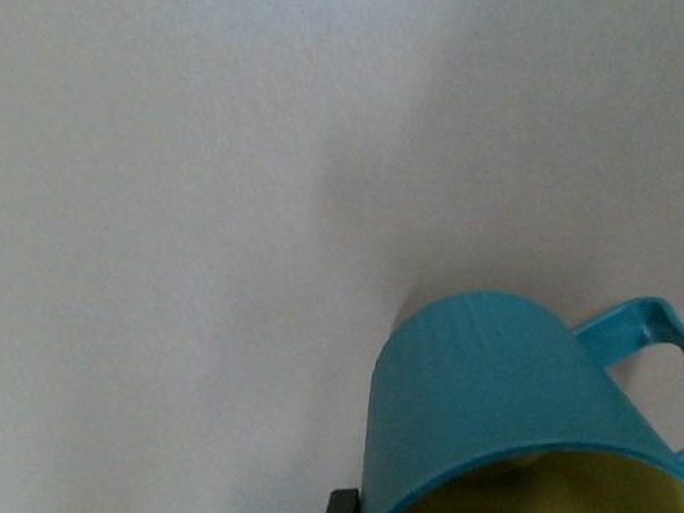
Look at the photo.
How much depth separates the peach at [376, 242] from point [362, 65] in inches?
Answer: no peach in this image
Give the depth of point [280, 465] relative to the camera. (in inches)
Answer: 9.3
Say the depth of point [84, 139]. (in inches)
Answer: 8.3
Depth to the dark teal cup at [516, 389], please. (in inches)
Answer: 5.0
